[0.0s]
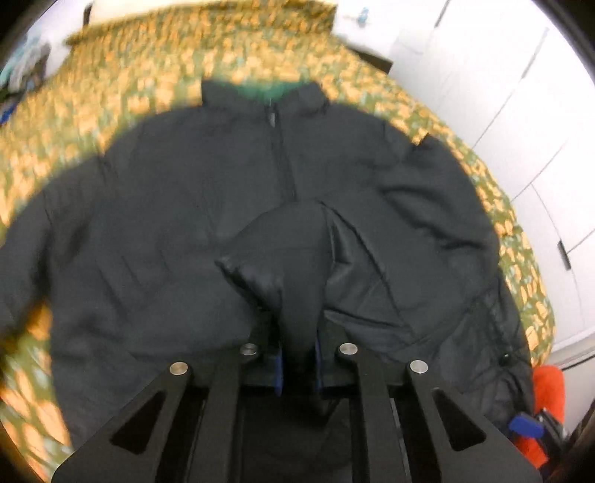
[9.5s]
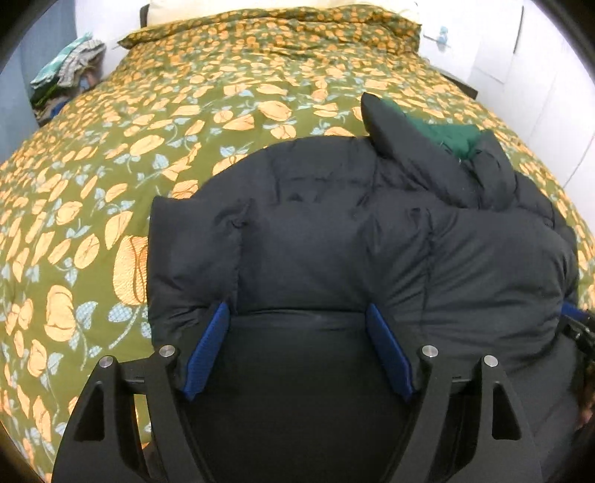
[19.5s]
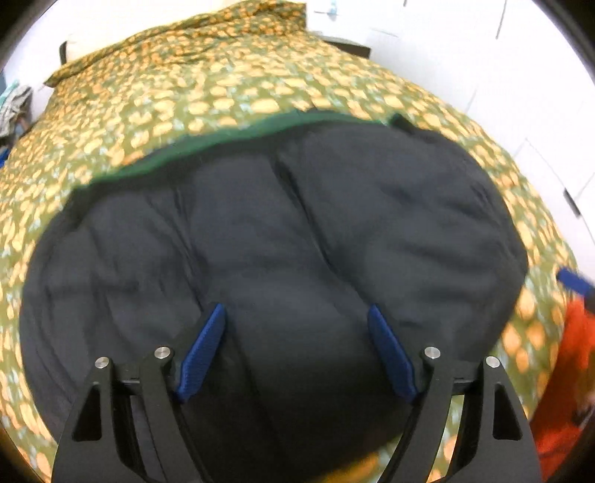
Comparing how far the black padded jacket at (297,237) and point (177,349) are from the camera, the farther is the black padded jacket at (297,237).
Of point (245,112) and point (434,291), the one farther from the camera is point (245,112).
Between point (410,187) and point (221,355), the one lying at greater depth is point (410,187).
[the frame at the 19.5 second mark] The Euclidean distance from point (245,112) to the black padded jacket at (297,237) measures 30.6 cm.
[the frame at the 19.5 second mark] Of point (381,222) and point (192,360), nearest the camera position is point (192,360).
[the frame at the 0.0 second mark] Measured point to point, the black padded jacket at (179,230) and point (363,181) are 21.3 cm apart.
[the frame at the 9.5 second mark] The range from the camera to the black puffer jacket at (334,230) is 11.7 cm.
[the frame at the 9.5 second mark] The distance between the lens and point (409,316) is 11.4 cm.
